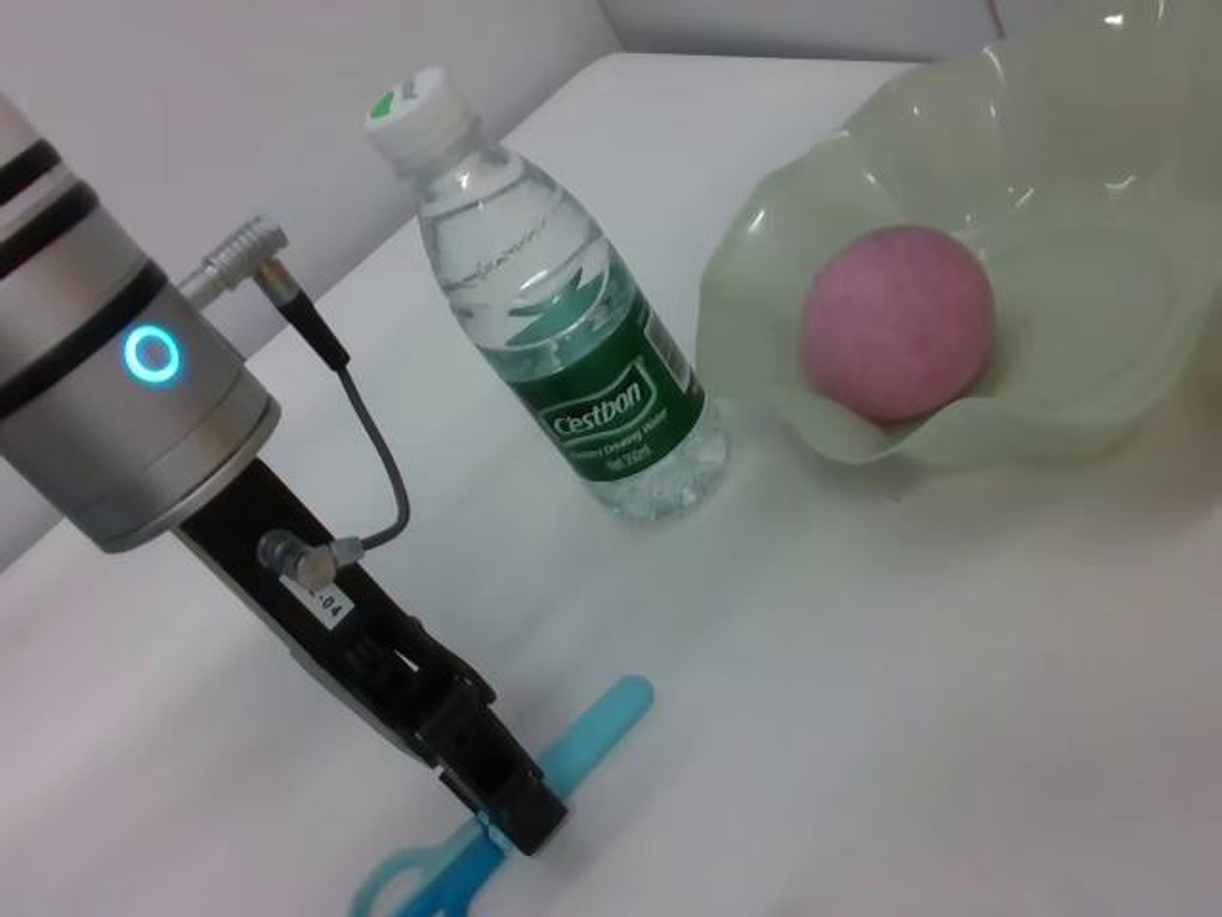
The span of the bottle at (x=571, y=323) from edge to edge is 58 millimetres.
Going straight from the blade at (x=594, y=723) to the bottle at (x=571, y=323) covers 131 millimetres.
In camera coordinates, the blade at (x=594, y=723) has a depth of 378 millimetres.
